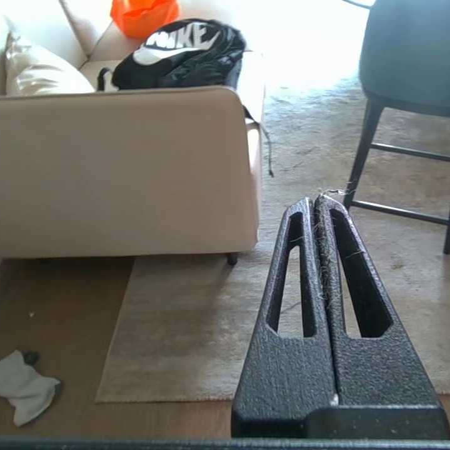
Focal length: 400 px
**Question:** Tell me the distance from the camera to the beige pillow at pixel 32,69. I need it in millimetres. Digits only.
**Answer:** 1044

